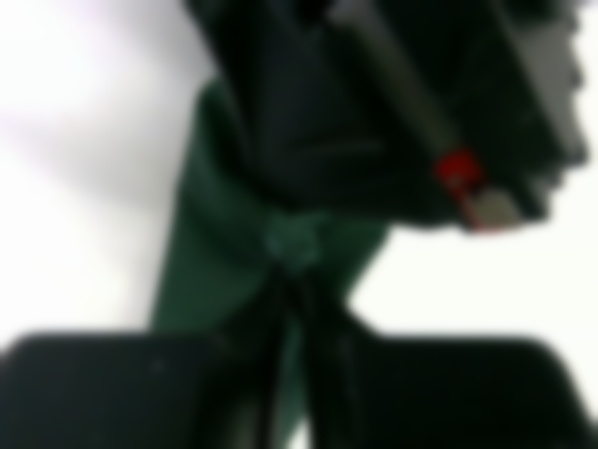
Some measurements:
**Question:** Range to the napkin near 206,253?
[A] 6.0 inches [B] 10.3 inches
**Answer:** A

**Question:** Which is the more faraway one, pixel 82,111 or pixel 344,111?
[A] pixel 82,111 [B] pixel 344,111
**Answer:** A

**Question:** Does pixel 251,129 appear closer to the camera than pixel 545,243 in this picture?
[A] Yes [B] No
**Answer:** A

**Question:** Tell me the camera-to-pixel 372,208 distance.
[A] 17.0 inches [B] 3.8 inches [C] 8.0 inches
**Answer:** B

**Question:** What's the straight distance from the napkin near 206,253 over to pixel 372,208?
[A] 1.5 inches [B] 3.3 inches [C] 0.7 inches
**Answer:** B

